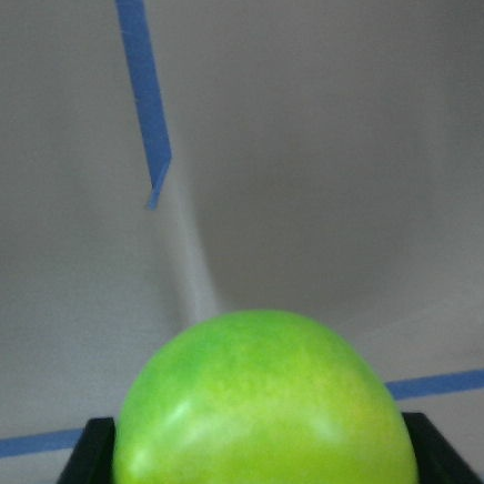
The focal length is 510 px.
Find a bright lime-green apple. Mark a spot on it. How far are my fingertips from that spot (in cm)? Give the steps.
Where the fingertips would meet: at (254, 435), depth ≈ 16.0 cm
Bright lime-green apple: at (255, 413), depth ≈ 13.9 cm
Forward = object depth - fingertip depth = 13.9 - 16.0 = -2.1 cm
Right of the fingertips ≈ -0.1 cm
Down from the fingertips ≈ -1.4 cm
Total distance = sqrt(forward^2 + right^2 + down^2) = sqrt((-2.1)^2 + (-0.1)^2 + (-1.4)^2) = 2.5 cm
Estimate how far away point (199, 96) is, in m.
0.22
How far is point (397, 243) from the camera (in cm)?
23.3
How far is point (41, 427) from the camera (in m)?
0.26
